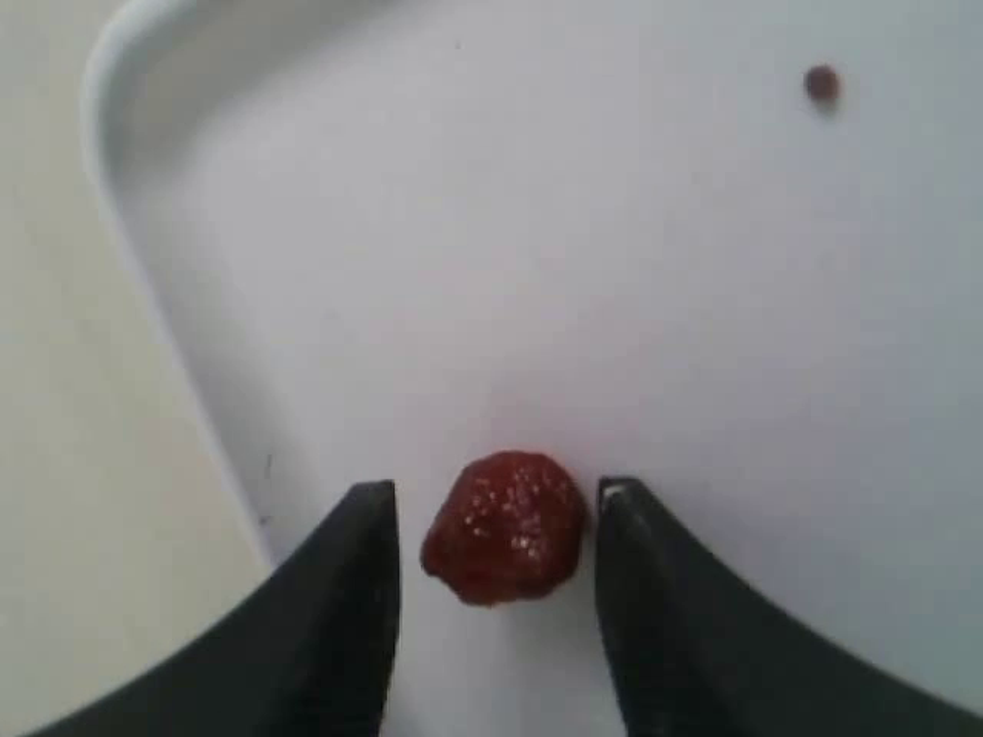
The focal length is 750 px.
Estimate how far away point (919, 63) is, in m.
0.087
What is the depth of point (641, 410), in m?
0.117
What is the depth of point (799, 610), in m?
0.116
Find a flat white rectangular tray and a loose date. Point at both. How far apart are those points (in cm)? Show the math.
Flat white rectangular tray: pixel (384, 231), depth ~ 13.0 cm
Loose date: pixel (506, 527), depth ~ 12.2 cm
Offset across the image ~ 5.3 cm
Depth offset = 13.0 - 12.2 = 0.8 cm
Distance = sqrt(offset across the image**2 + depth offset**2) = sqrt(5.3**2 + 0.8**2) = 5.4 cm
